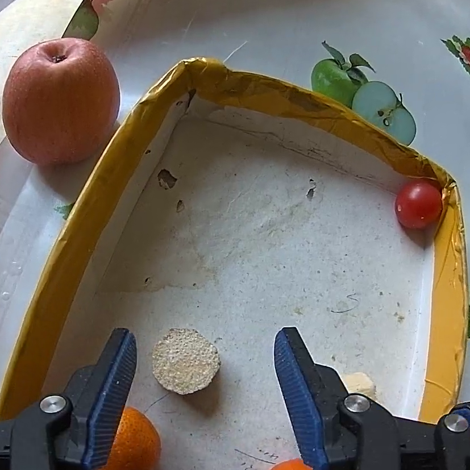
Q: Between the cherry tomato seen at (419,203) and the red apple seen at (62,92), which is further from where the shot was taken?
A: The cherry tomato.
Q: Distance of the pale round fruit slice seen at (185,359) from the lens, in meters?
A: ~0.147 meters.
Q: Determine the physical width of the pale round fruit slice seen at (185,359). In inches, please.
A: ~1.1 inches.
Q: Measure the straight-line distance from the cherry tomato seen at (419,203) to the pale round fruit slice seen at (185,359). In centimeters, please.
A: ~15.9 centimeters.
